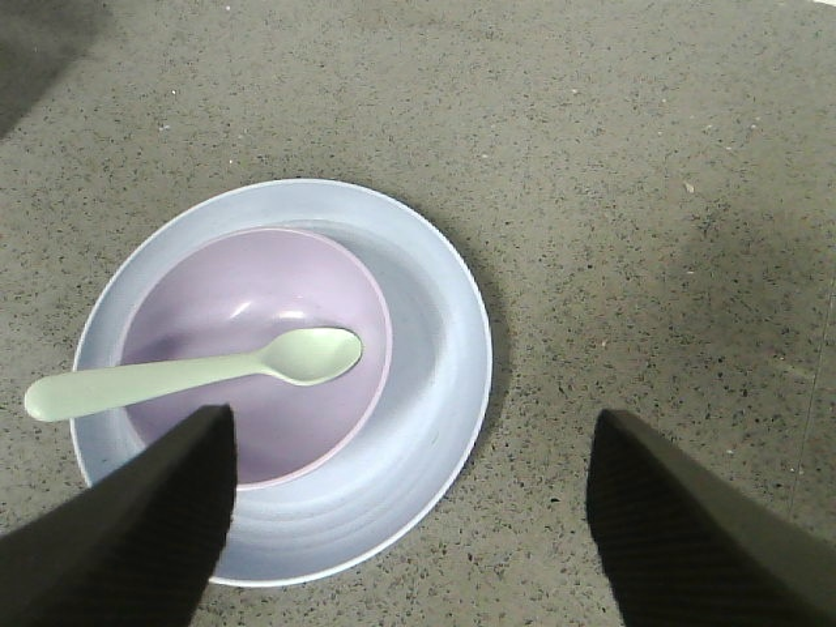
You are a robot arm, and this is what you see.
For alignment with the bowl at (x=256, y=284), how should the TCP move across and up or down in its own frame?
Left by 8.9 centimetres, down by 5.7 centimetres
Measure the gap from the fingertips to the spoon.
23.5 centimetres
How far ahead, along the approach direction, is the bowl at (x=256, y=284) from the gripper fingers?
24.2 centimetres
